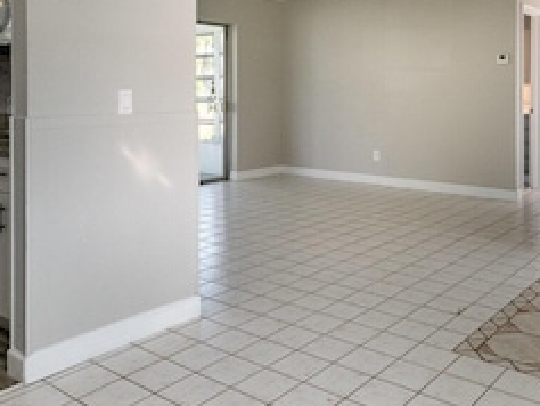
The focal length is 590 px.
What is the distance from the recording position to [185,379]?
2.78m

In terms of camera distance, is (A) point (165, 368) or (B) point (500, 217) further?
(B) point (500, 217)

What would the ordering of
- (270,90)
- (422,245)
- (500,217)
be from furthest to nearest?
(270,90) → (500,217) → (422,245)

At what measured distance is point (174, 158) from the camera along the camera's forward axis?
3212 mm

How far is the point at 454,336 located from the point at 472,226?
2470 mm

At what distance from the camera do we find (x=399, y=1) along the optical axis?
6.92 metres

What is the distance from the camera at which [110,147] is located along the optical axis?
292 centimetres

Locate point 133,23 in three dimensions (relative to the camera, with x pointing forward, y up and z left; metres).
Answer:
(2.90, 0.91, 0.67)

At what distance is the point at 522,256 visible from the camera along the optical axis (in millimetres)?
4378

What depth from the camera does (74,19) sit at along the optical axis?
2.68 metres

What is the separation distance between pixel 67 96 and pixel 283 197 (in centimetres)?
435

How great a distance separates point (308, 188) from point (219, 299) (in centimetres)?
389

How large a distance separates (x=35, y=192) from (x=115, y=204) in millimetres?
403

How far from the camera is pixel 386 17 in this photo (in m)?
7.08

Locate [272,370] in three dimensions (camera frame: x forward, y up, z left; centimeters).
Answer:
(282, -71, -3)

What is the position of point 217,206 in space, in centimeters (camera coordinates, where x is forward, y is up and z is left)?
(650, 3, 52)

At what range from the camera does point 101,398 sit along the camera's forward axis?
2668mm

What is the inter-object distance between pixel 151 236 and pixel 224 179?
4.90 m

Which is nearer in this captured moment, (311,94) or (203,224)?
(203,224)

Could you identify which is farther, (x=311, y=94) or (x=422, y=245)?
(x=311, y=94)

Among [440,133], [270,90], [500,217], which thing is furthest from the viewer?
[270,90]

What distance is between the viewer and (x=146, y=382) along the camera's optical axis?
278 cm

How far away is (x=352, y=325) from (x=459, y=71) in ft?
14.2
